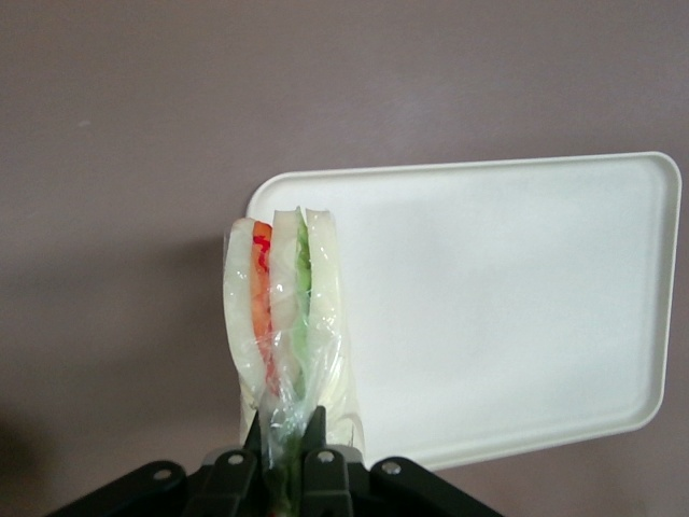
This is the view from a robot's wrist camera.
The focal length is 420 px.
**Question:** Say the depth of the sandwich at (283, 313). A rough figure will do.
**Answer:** roughly 6 inches

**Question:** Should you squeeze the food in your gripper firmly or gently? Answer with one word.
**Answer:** Gently

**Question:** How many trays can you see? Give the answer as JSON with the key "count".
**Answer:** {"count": 1}

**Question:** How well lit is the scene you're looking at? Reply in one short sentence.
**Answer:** The lighting is rather dim, with soft shadows towards the left side.

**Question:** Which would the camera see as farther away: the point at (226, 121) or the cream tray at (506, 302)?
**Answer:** the cream tray at (506, 302)

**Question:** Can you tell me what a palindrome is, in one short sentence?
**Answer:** A palindrome is a word or phrase that reads the same forwards and backwards, such as 'level'.

